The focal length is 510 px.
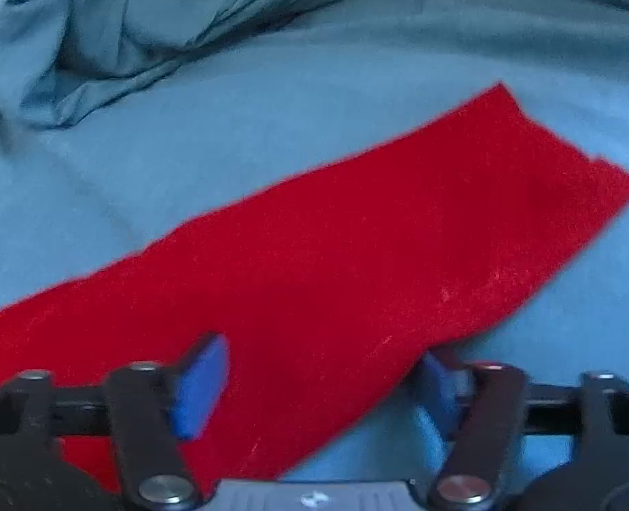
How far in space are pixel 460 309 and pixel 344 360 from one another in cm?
3.2

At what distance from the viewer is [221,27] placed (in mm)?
308

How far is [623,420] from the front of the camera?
0.076m

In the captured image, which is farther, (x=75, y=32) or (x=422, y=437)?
(x=75, y=32)

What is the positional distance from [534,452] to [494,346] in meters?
0.032

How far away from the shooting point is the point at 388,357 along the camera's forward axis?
12.0cm

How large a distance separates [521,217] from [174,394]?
101mm

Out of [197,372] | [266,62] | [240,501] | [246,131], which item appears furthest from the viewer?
[266,62]

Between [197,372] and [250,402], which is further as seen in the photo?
[250,402]

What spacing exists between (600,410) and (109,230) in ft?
0.606

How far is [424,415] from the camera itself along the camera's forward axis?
0.118 metres

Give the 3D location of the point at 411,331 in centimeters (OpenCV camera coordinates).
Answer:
(2.4, 1.9, 12.2)

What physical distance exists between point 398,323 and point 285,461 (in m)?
0.044

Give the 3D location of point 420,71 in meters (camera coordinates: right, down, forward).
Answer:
(0.048, -0.083, 0.213)

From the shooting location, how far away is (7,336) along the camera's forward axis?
170mm

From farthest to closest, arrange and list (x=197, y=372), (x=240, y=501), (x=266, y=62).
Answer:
(x=266, y=62)
(x=197, y=372)
(x=240, y=501)

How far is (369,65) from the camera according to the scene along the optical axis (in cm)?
22.6

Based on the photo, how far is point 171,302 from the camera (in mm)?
161

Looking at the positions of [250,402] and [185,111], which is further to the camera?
[185,111]

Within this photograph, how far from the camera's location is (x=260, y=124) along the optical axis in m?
0.216

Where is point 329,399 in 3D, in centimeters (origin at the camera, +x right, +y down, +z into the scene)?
(0.4, 3.5, 11.9)

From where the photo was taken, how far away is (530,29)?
20.9 centimetres
